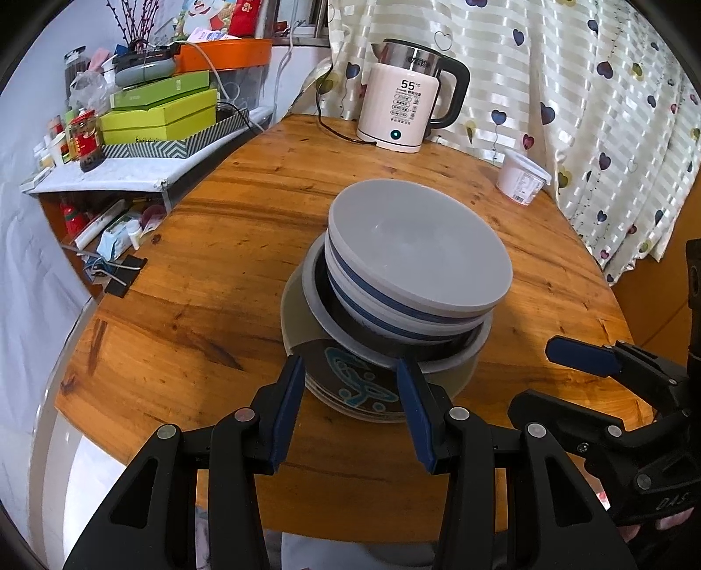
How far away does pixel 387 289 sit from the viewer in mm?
112

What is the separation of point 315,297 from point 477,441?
10.7cm

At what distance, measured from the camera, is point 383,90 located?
40.0 cm

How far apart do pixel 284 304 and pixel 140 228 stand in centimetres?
63.9

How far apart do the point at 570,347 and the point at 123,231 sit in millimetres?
860

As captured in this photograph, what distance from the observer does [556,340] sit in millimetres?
141

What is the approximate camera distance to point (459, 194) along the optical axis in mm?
411

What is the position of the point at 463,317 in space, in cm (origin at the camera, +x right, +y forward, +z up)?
(5.2, 11.5, -1.0)

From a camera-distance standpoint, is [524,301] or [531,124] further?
[531,124]

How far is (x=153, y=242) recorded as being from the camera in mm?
235

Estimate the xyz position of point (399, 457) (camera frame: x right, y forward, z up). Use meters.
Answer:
(0.034, 0.156, -0.109)

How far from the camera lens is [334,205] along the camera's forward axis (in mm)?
139

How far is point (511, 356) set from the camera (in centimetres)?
22.1

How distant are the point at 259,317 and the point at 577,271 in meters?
0.513

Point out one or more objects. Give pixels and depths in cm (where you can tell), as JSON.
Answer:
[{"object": "top bowl", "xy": [421, 245], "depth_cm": 13.5}, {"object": "cream curtain", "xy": [590, 109]}, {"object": "round wooden worktop", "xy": [227, 271], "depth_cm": 22.8}]

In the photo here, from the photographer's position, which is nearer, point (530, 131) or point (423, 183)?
point (423, 183)

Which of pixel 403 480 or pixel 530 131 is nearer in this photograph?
pixel 403 480

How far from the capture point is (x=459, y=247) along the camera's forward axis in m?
0.141
